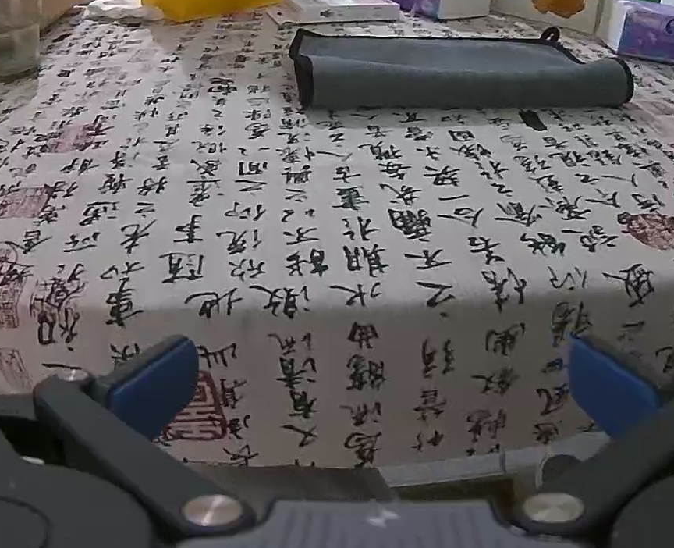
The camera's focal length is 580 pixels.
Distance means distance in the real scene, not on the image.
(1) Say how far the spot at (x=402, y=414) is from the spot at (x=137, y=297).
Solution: It's about 143 mm.
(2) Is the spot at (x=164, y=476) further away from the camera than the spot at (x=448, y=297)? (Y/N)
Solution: N
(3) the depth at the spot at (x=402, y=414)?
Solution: The spot at (x=402, y=414) sits about 294 mm away.
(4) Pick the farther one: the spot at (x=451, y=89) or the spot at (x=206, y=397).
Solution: I'd go with the spot at (x=451, y=89).
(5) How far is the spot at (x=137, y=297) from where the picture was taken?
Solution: Roughly 256 mm.
